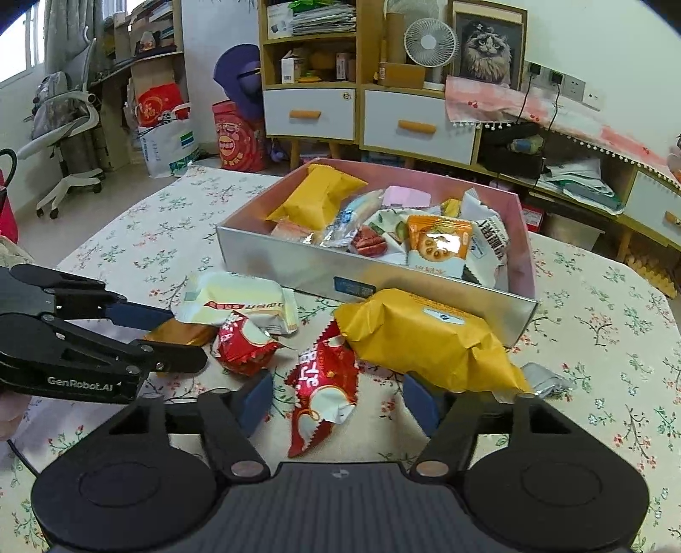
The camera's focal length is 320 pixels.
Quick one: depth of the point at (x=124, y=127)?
141.5 cm
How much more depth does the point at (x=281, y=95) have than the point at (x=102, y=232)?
59.1 cm
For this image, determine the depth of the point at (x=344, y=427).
16.6 cm
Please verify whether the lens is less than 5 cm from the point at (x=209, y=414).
No
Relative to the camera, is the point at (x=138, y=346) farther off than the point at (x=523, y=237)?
No
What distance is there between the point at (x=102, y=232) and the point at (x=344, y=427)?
42.3 cm
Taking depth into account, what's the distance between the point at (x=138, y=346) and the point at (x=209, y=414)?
10.5 cm
